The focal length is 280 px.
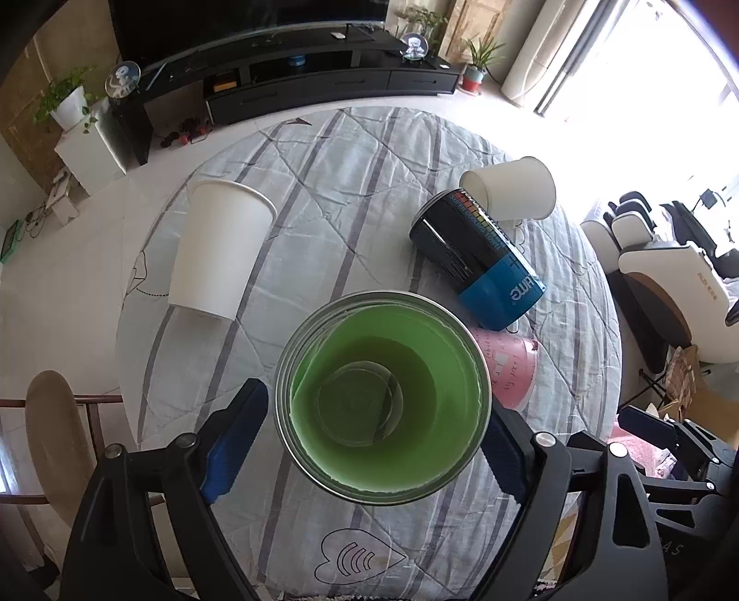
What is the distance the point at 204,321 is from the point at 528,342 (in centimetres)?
24.5

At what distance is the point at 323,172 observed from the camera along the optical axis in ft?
0.861

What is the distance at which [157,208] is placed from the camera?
101.0 cm

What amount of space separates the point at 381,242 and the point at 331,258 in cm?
4.7

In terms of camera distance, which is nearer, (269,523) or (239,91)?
(269,523)

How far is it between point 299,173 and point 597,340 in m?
0.377

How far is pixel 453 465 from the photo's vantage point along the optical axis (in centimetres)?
7.5

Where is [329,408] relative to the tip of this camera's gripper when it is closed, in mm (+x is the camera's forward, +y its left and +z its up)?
(60, 24, -38)

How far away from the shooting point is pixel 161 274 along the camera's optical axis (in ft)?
0.682

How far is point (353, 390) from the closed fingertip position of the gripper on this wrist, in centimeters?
6.9

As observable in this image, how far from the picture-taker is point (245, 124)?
4.020 feet

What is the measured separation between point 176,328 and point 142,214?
49.88 inches

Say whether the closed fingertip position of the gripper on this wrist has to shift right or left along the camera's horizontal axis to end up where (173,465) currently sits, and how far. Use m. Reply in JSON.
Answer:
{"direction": "left", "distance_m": 0.053}

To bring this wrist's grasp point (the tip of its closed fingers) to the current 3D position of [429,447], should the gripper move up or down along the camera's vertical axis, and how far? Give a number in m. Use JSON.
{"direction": "down", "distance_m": 0.020}

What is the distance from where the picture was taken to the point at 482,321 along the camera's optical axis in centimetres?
21.2

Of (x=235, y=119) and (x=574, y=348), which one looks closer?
(x=574, y=348)

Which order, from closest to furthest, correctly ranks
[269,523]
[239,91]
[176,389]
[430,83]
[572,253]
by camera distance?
[269,523] < [176,389] < [572,253] < [239,91] < [430,83]

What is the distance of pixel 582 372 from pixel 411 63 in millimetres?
1876

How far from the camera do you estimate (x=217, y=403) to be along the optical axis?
0.603 feet

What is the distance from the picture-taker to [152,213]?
0.999 metres

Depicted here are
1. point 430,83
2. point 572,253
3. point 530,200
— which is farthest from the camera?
point 430,83

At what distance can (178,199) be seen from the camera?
23.4cm

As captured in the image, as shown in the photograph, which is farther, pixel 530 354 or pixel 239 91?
pixel 239 91

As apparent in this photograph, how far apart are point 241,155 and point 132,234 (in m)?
1.168

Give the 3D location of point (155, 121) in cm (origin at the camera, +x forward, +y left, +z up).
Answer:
(114.9, 130.4, 114.8)

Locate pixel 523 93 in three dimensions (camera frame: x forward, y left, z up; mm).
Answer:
(1615, -1358, 1783)

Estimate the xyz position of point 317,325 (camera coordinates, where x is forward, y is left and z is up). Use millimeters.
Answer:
(87, 14, -7)
